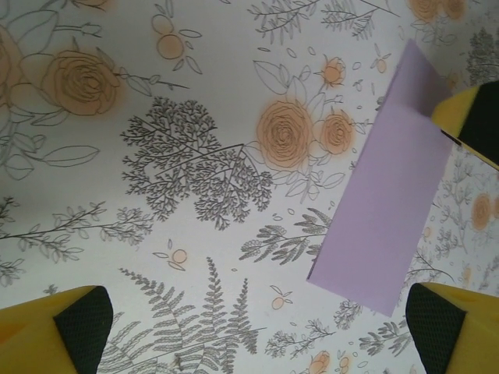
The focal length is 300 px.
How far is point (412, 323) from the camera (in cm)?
9.1
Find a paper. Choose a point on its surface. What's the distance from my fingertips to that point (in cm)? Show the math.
Where the fingertips would meet: at (258, 298), depth ≈ 9.4 cm
Paper: at (387, 208), depth ≈ 23.4 cm
Ahead = object depth - fingertip depth = 23.4 - 9.4 = 14.0 cm
Right of the fingertips ≈ 10.3 cm
Down from the fingertips ≈ -1.8 cm
Total distance = √(ahead² + right² + down²) = √(14.0² + 10.3² + (-1.8)²) = 17.5 cm
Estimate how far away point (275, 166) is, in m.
0.18
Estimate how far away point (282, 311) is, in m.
0.19
